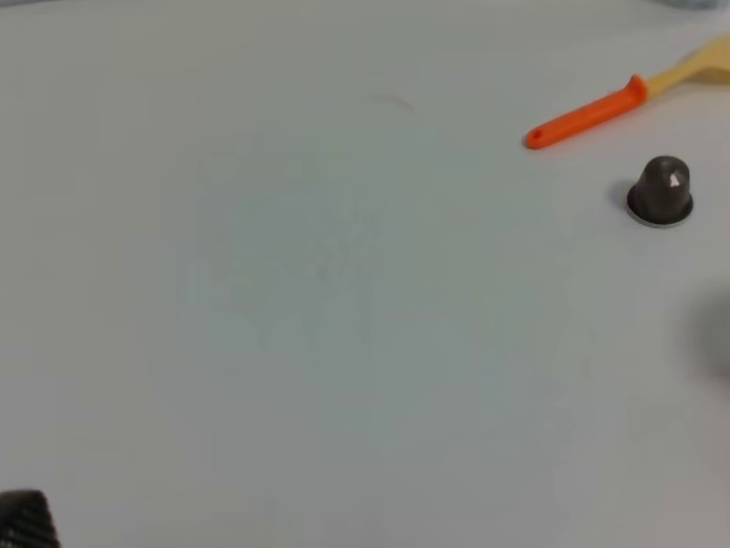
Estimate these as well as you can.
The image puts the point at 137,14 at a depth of 0.657m.
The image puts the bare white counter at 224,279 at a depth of 0.484m.
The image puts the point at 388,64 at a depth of 0.590m.
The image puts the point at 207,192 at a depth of 0.529m.
